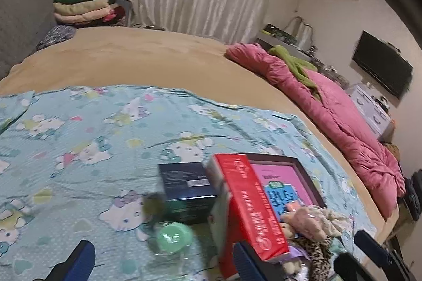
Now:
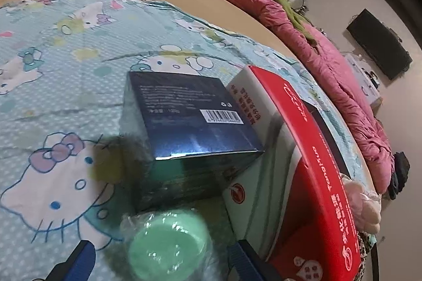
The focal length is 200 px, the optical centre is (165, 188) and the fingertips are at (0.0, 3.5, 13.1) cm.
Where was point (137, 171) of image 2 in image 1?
[163, 207]
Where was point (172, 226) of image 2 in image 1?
[175, 226]
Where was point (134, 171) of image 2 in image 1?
[162, 207]
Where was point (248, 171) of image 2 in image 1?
[214, 206]
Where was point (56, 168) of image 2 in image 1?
[125, 206]
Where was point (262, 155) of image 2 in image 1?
[217, 198]
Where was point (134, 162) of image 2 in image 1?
[162, 204]
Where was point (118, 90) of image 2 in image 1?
[154, 167]
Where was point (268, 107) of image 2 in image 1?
[219, 176]
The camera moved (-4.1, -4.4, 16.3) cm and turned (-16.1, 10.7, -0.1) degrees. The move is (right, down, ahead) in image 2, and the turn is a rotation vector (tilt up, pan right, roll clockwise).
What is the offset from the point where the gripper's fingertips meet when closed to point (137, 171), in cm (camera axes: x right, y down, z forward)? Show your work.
Same point in image 1: (163, 207)
Lens distortion: small
Corrected for the turn = (163, 207) rotated by (16.1, -10.7, 0.1) degrees = (125, 150)
Disparity in y = 150 - 171 = -21 px
Pixels from centre = 150 - 188 = -38 px
Depth = (focal length * move down - pixels from centre * move ahead) / disparity = (200 * (-4.4) - (-38) * 16.3) / (-21) = (-880 - (-619.4)) / (-21) = -260.6 / (-21) = 12.4 cm
Right of the camera = (x - centre x) * depth / focal length = (137 - 165) * 12.4 / 200 = -1.7 cm
Down from the camera = (y - centre y) * depth / focal length = (171 - 188) * 12.4 / 200 = -1.1 cm
From the fingertips = (right, down, depth) - fingertips = (-1.7, -1.1, 12.4) - (0.0, 3.5, 13.1) = (-1.7, -4.6, -0.7) cm
Between the fingers? no
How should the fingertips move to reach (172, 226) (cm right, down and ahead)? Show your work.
Same point in image 1: (175, 226)
Lens distortion: small
Corrected for the turn = (175, 226) rotated by (16.1, -10.7, 0.1) degrees = (137, 169)
Disparity in y = 169 - 226 = -57 px
Pixels from centre = 169 - 188 = -19 px
Depth = (focal length * move down - pixels from centre * move ahead) / disparity = (200 * (-4.4) - (-19) * 16.3) / (-57) = (-880 - (-309.7)) / (-57) = -570.3 / (-57) = 10.0 cm
Right of the camera = (x - centre x) * depth / focal length = (172 - 165) * 10.0 / 200 = 0.3 cm
Down from the camera = (y - centre y) * depth / focal length = (226 - 188) * 10.0 / 200 = 1.9 cm
From the fingertips = (right, down, depth) - fingertips = (0.3, 1.9, 10.0) - (0.0, 3.5, 13.1) = (0.3, -1.6, -3.1) cm
Between the fingers? no
